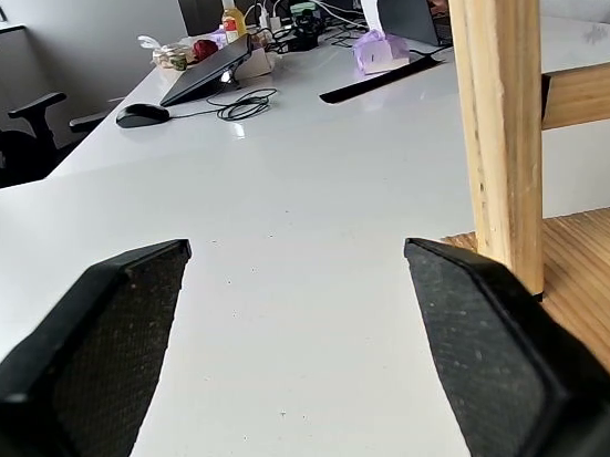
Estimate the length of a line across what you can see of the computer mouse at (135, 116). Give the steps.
Physical size ≈ 9.7 cm
Endpoints: (117, 116), (168, 116)
Size in pixels = 168 - 117 = 51 px
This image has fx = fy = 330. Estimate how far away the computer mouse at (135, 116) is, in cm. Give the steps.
Distance from the camera = focal length × physical size / size in pixels = 330 × 9.7 / 51 = 62.8 cm
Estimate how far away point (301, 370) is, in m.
0.207
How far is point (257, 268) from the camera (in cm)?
28.6
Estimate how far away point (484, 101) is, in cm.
14.5
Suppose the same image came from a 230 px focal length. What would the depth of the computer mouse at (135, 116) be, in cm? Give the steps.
Distance from the camera = focal length × physical size / size in pixels = 230 × 9.7 / 51 = 43.7 cm
